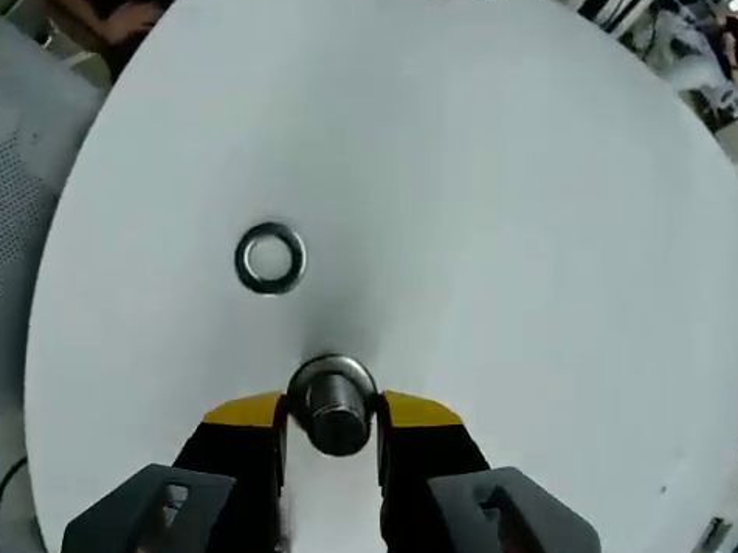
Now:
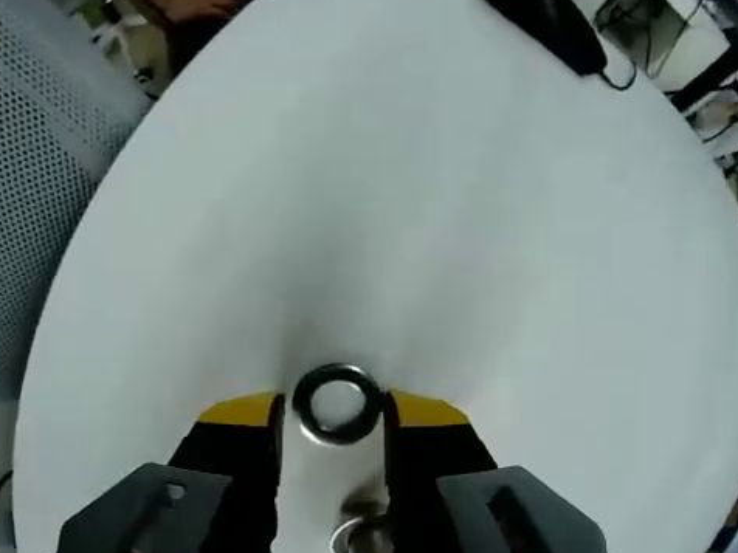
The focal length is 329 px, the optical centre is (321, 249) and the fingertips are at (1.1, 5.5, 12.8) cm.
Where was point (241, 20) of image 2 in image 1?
[153, 39]
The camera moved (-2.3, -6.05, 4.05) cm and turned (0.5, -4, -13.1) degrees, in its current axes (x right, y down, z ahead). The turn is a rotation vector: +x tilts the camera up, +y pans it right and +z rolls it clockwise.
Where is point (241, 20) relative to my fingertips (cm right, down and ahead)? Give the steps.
Match in image 1: (153, 39)
Lens distortion: too large to triangulate
Depth by eye ~ 16.2 cm
Right of the camera ~ -5.0 cm
Down from the camera ~ -14.1 cm
Offset = (right, down, depth) - fingertips = (-5.0, -14.1, 16.2) - (1.1, 5.5, 12.8) = (-6.1, -19.6, 3.4) cm
If I closed now, would that point be between the fingertips? no
